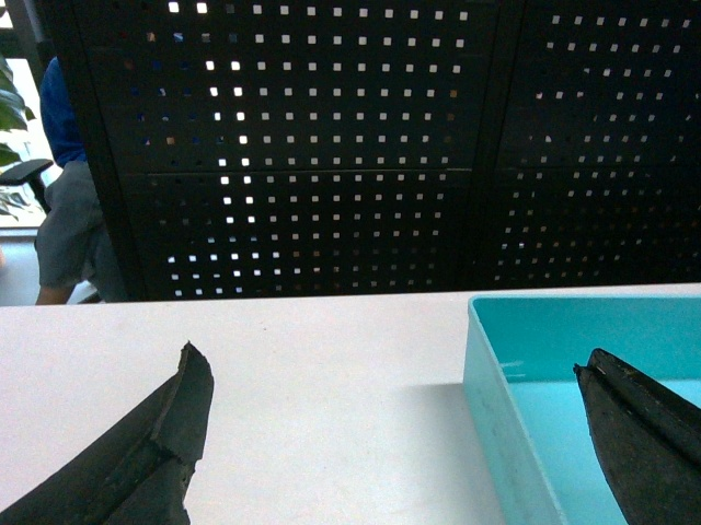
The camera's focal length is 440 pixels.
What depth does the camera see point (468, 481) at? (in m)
0.342 meters

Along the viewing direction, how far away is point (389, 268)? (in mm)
845 millimeters

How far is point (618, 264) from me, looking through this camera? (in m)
0.916 meters

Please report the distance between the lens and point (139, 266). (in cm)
77.5 centimeters

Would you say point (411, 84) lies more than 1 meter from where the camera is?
nope

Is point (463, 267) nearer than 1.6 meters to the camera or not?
yep

